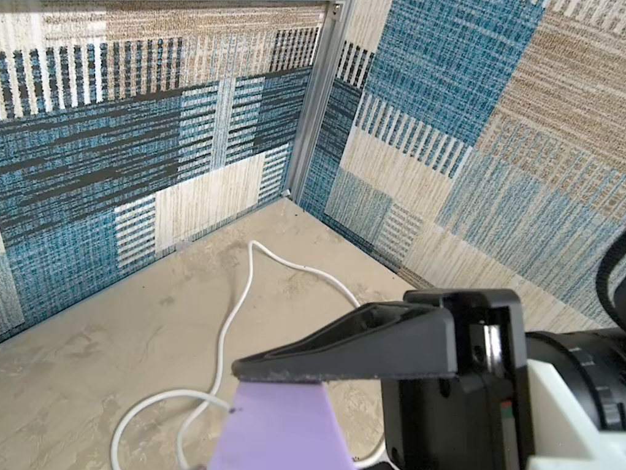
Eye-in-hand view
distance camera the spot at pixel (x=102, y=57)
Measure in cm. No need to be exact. That's 44 cm.
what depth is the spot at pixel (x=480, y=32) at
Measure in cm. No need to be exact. 63 cm from the camera.
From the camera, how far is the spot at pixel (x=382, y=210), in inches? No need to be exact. The depth is 33 in.
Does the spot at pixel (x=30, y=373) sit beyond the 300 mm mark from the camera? Yes.
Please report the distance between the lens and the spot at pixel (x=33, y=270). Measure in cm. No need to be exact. I'd estimate 48 cm.
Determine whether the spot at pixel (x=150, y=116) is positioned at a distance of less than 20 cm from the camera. No.
